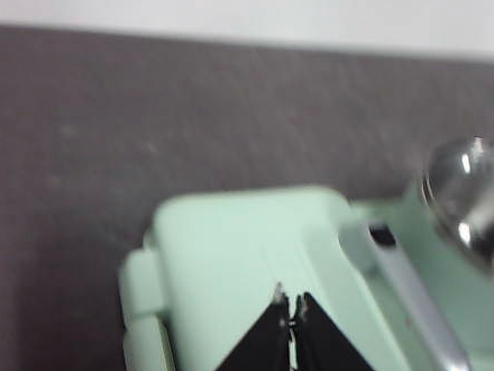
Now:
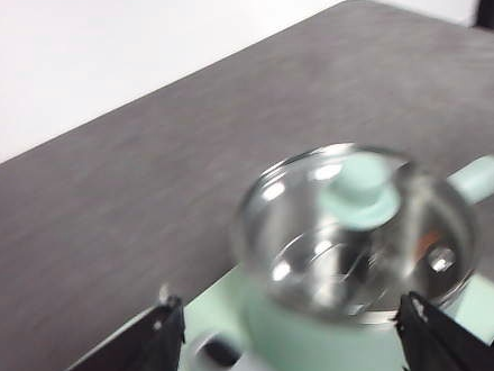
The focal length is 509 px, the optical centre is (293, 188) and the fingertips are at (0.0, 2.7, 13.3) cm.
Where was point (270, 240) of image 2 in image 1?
[444, 191]
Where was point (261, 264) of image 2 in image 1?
[436, 201]
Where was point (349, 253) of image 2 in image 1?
out of view
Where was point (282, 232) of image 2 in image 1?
[457, 190]
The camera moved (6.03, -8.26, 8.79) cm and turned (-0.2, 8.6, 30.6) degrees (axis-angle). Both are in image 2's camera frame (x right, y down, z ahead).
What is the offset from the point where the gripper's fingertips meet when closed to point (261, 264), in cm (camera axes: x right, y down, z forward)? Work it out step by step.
Match in image 1: (436, 201)
Lens distortion: small
With the camera's turn undone = (436, 201) rotated by (0.2, -8.6, -30.6) degrees = (347, 146)
Disparity in y = 146 - 264 = -118 px
Pixels from centre = 146 - 188 = -42 px
Depth = (focal length * move down - pixels from centre * move ahead) / disparity = (509 * (-8.26) - (-42) * 8.79) / (-118) = (-4204.34 - (-369.18)) / (-118) = -3835.16 / (-118) = 32.5 cm
Right of the camera = (x - centre x) * depth / focal length = (261 - 293) * 32.5 / 509 = -2.0 cm
Down from the camera = (y - centre y) * depth / focal length = (264 - 188) * 32.5 / 509 = 4.9 cm
From the fingertips = (right, down, depth) - fingertips = (-2.0, 4.9, 32.5) - (0.0, 2.7, 13.3) = (-2.0, 2.2, 19.2) cm
Is that point where the fingertips would close? no
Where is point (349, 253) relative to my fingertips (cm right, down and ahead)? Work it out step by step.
Match in image 1: out of view, so can't triangulate
Depth by eye: about 36.8 cm
Right of the camera = (x - centre x) * depth / focal length = (349 - 293) * 36.8 / 509 = 4.0 cm
Down from the camera = (y - centre y) * depth / focal length = (253 - 188) * 36.8 / 509 = 4.7 cm
From the fingertips = (right, down, depth) - fingertips = (4.0, 4.7, 36.8) - (0.0, 2.7, 13.3) = (4.0, 2.0, 23.5) cm
Is that point where the fingertips would close? no
